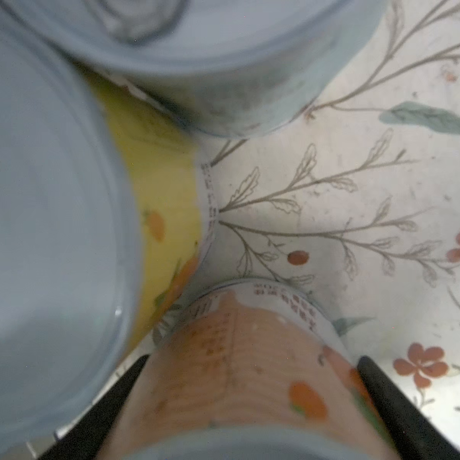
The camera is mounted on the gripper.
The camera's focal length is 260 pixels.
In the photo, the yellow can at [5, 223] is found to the left of the gripper.
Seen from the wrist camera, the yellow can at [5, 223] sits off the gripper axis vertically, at 0.069 m up.
